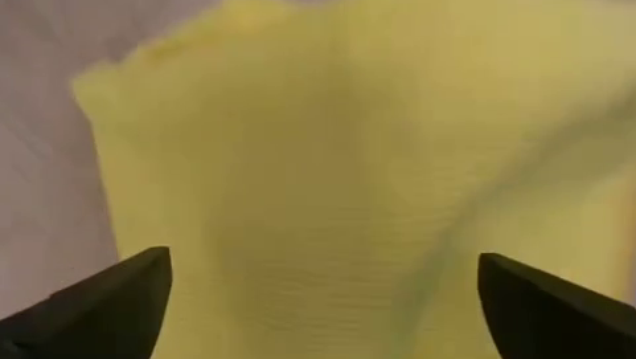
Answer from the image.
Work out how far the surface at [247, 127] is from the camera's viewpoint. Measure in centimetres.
14.7 centimeters
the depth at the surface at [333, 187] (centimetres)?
14.9 centimeters
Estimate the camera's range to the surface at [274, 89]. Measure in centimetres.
14.4 centimeters
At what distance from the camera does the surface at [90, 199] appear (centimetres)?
15.1 centimeters
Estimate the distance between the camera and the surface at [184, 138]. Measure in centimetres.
14.9 centimeters
